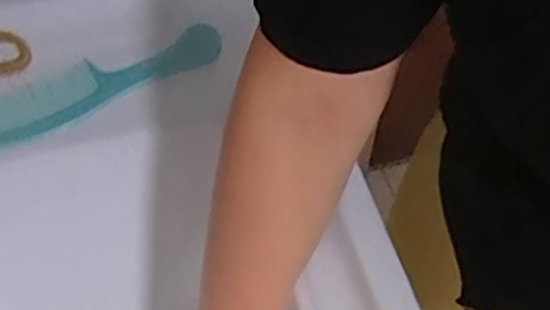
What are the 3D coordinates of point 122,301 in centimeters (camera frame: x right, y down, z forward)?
(-13.2, 12.7, 60.2)

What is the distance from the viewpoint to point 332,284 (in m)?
0.467

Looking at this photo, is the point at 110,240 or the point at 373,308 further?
the point at 110,240

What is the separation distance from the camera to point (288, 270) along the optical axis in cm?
43.7

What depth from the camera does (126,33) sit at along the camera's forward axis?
0.604 m

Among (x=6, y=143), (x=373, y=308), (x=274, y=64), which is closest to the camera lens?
(x=274, y=64)

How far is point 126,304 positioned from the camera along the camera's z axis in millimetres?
603

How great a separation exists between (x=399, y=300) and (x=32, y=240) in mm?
302

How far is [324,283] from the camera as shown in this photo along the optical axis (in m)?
0.468

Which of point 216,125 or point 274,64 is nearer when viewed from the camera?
point 274,64

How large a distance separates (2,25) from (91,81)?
9.6 centimetres

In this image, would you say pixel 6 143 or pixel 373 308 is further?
pixel 6 143

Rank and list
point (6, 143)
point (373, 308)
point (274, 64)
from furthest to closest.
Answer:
point (6, 143) > point (373, 308) > point (274, 64)

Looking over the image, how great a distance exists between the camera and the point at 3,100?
1.903ft

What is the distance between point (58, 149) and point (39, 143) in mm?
16

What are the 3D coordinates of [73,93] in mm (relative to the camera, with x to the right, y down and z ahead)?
(-171, -52, 589)

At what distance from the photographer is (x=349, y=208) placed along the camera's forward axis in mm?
471

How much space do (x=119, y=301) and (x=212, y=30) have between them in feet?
0.817

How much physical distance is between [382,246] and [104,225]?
256 millimetres

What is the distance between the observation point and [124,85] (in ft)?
1.948

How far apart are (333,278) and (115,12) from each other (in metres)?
0.307

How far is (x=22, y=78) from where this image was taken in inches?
23.24

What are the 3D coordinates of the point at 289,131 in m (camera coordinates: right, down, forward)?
(0.008, -0.013, 0.386)
